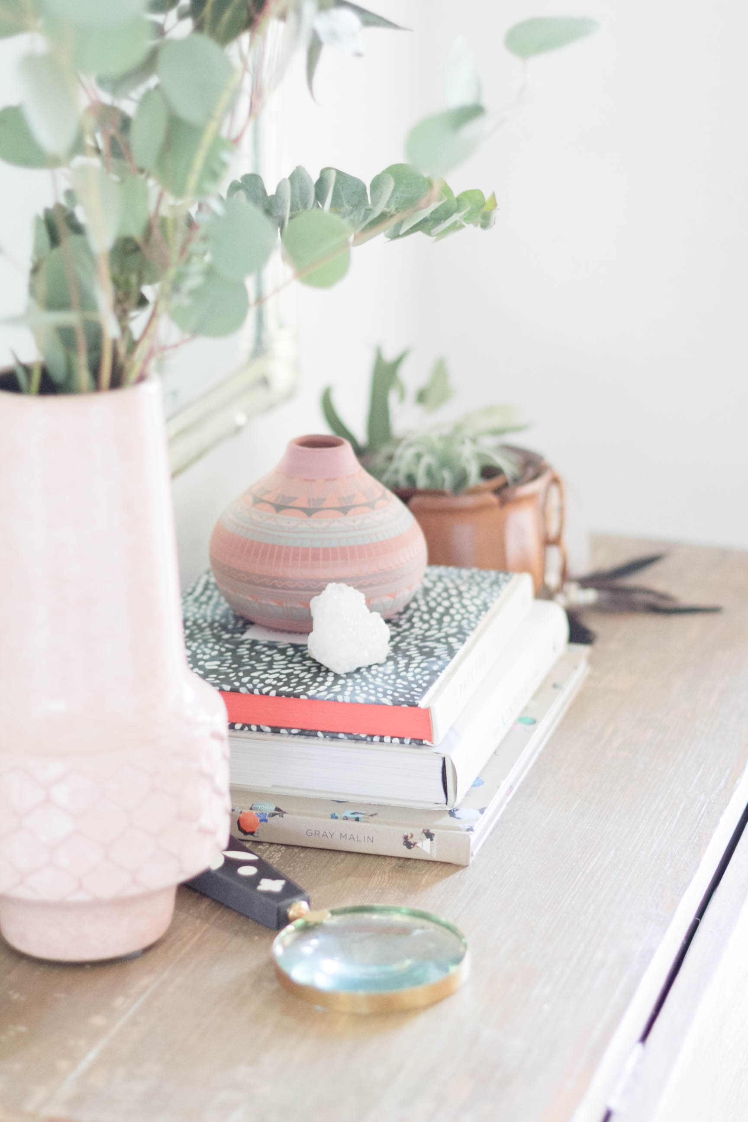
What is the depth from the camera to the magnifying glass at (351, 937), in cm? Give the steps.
Edges: (187, 881), (457, 987)
Real size parallel to the image plane: about 15.9 cm
Size in pixels = sqrt((457 - 187)^2 + (987 - 881)^2) = 290 px
Focal length: about 2430 px
Depth = focal length * real size / size in pixels = 2430 * 15.9 / 290 = 133.2 cm
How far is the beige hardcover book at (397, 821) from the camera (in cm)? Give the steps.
Edges: (231, 822), (588, 669)
Real size parallel to the image plane: about 23.0 cm
Size in pixels = sqrt((588 - 231)^2 + (822 - 669)^2) = 388 px
Depth = focal length * real size / size in pixels = 2430 * 23.0 / 388 = 144.0 cm
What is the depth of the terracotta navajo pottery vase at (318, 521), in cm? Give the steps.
Edges: (209, 548), (427, 548)
Real size parallel to the image plane: about 13.6 cm
Size in pixels = 427 - 209 = 218 px
Depth = focal length * real size / size in pixels = 2430 * 13.6 / 218 = 151.6 cm
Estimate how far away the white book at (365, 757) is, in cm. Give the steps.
Edges: (230, 779), (567, 638)
Real size parallel to the image plane: about 21.6 cm
Size in pixels = sqrt((567 - 230)^2 + (779 - 638)^2) = 365 px
Depth = focal length * real size / size in pixels = 2430 * 21.6 / 365 = 143.8 cm
